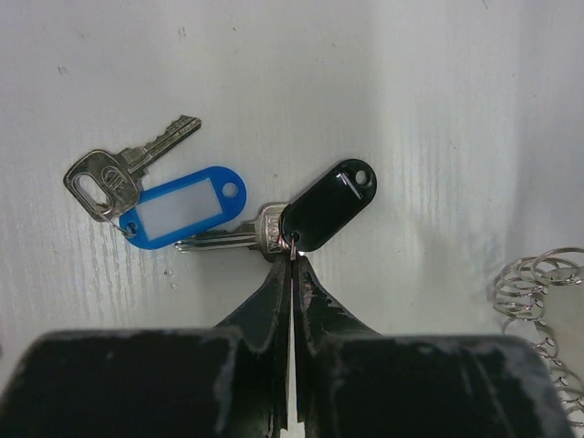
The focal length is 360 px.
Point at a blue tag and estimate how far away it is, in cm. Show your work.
Position in the image: (199, 201)
Opposite edges: (124, 229), (244, 185)
Apparent size = √((244 − 124)² + (229 − 185)²) = 128 px
True size ≈ 4.8 cm
Depth = focal length × true size / apparent size = 360 × 4.8 / 128 = 13.5 cm
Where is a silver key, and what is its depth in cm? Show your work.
Position in the image: (116, 172)
Opposite edges: (81, 204), (185, 115)
Apparent size = √((185 − 81)² + (204 − 115)²) = 137 px
True size ≈ 5.0 cm
Depth = focal length × true size / apparent size = 360 × 5.0 / 137 = 13.1 cm
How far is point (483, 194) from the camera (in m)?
0.17
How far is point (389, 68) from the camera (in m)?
0.15
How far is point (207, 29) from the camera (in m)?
0.13
